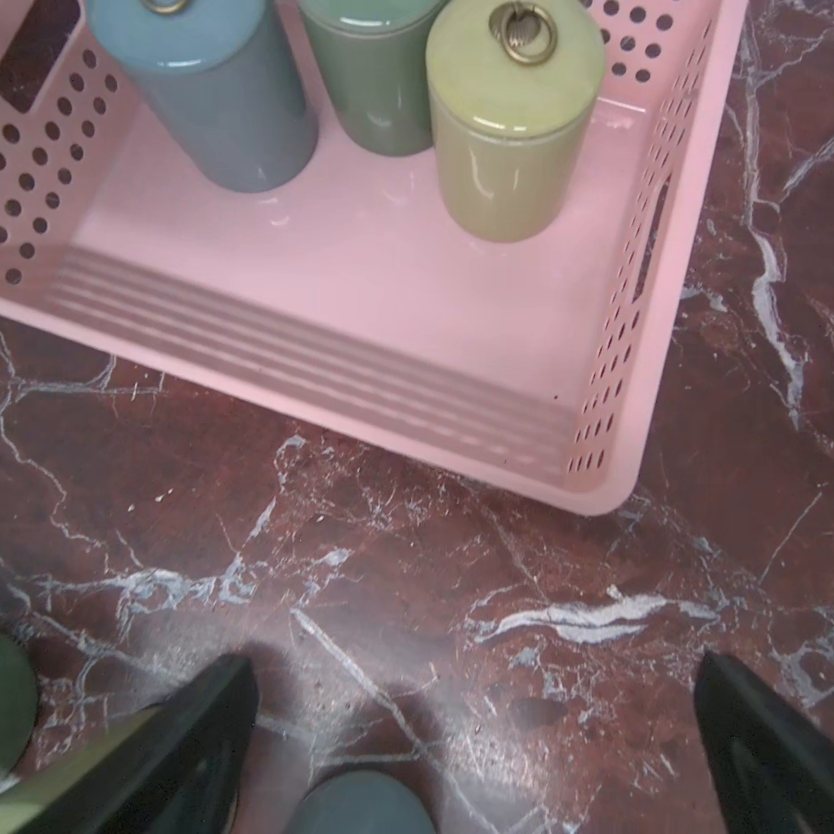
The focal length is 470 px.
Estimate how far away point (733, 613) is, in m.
0.251
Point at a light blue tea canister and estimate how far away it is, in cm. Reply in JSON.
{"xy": [204, 56], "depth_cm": 20.5}
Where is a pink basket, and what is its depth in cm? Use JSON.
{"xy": [315, 297], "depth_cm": 27.7}
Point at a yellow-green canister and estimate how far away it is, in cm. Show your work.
Pixel: (515, 59)
Endpoints: (433, 120), (588, 120)
Size in the image = 588 - 433 = 155 px
Actual size ~ 6.9 cm
Distance from the camera = focal length * actual size / size in the image = 470 * 6.9 / 155 = 20.9 cm
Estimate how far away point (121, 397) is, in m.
0.266
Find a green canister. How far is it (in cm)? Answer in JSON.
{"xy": [367, 36], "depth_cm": 21.5}
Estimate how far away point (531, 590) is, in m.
0.251
